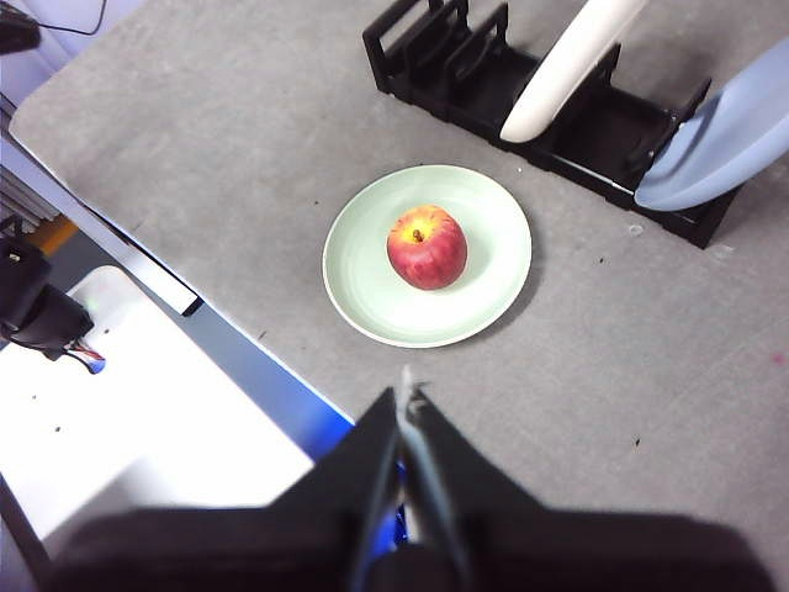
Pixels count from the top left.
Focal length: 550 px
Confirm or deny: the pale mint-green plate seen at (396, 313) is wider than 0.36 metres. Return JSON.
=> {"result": false}
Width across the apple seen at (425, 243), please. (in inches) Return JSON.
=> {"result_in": 2.9}
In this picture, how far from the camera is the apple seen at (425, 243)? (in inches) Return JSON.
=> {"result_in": 18.7}
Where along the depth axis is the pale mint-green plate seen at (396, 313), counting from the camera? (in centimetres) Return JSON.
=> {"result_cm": 52.3}
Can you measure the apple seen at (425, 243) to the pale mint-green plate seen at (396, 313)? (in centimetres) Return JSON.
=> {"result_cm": 8.2}
